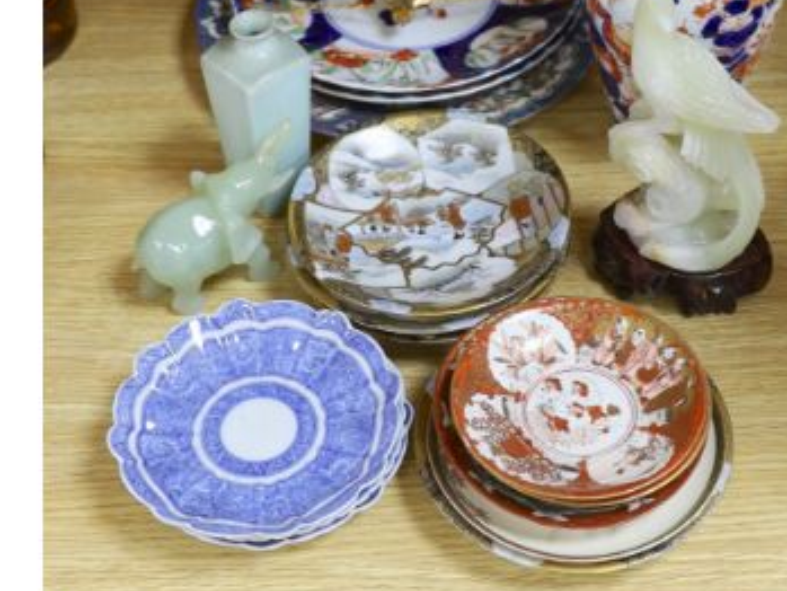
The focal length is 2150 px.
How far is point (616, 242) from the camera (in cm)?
120.3
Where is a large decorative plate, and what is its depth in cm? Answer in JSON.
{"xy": [479, 104], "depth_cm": 132.3}
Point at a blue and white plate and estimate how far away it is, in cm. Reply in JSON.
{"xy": [258, 422], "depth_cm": 113.6}
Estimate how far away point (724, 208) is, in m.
1.181
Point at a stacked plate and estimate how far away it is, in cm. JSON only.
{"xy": [413, 1], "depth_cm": 138.5}
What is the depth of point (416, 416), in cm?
114.0
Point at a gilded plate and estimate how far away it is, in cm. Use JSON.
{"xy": [429, 217], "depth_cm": 125.5}
